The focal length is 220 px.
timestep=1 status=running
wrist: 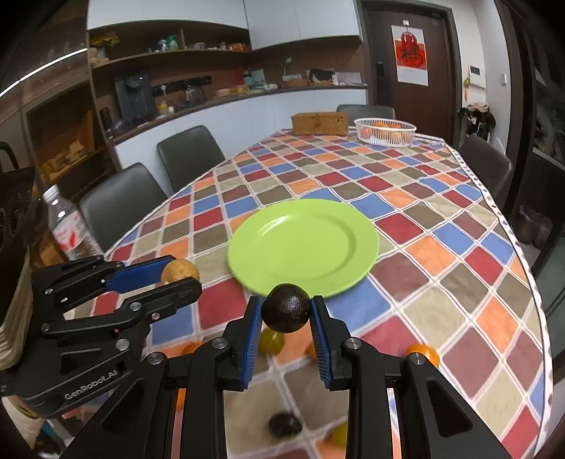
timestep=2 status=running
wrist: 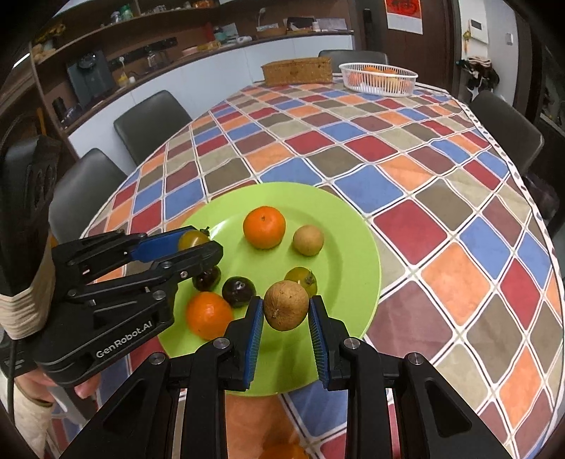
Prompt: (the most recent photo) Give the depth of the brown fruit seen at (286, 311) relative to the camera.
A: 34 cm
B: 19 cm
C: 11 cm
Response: C

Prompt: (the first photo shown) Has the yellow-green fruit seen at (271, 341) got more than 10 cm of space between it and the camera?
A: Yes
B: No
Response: A

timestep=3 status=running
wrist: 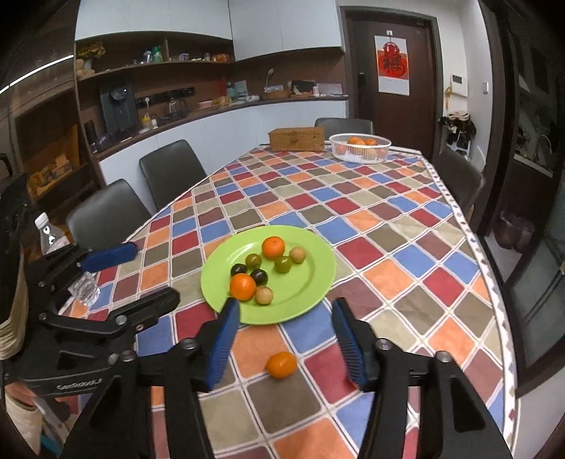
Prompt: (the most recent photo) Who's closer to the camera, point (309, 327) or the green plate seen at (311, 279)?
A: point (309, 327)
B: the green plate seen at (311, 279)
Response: A

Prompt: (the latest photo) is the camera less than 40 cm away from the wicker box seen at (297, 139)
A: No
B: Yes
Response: A

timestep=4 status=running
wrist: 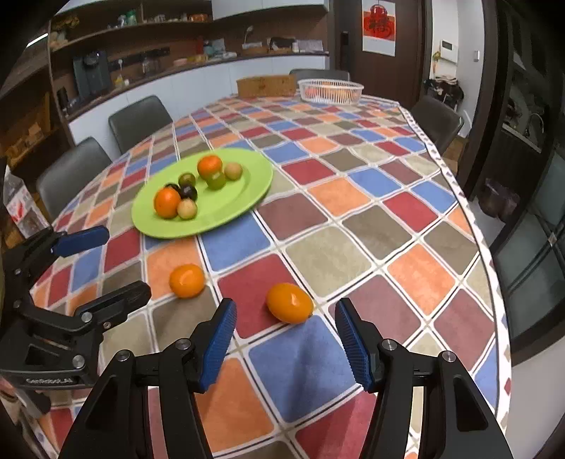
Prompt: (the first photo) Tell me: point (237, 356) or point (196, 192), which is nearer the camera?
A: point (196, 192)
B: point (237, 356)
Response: B

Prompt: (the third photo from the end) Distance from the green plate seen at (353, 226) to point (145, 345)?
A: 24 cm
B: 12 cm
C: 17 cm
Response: A

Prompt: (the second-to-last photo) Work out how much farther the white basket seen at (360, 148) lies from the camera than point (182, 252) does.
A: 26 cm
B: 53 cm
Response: A

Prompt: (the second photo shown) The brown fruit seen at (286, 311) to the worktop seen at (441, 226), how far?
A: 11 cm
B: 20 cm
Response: B

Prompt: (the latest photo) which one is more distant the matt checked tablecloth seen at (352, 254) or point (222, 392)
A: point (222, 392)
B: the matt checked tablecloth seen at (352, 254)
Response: B

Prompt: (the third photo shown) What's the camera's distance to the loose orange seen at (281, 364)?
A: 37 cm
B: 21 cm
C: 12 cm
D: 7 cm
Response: B

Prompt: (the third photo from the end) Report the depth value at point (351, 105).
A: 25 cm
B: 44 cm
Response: B

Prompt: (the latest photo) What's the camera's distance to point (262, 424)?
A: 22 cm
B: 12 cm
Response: B

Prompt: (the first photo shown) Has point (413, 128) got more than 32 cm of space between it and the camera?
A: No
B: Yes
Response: B

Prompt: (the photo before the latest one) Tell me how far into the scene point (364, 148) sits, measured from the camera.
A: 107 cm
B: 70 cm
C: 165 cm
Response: B

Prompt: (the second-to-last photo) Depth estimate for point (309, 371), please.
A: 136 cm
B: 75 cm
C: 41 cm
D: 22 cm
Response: D

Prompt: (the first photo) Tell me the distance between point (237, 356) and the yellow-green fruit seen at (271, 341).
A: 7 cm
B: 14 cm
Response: B

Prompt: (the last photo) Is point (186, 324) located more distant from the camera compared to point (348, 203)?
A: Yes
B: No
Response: B

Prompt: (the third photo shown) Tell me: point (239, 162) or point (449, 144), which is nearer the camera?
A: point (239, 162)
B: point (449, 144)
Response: A

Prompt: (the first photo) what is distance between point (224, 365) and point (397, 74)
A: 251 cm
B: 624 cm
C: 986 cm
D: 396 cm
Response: A

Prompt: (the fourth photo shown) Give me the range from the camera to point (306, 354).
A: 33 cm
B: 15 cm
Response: B

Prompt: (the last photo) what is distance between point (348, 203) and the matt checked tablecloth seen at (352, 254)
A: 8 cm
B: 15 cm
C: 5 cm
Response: A

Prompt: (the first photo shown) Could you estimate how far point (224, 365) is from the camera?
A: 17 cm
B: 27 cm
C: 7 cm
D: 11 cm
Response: C

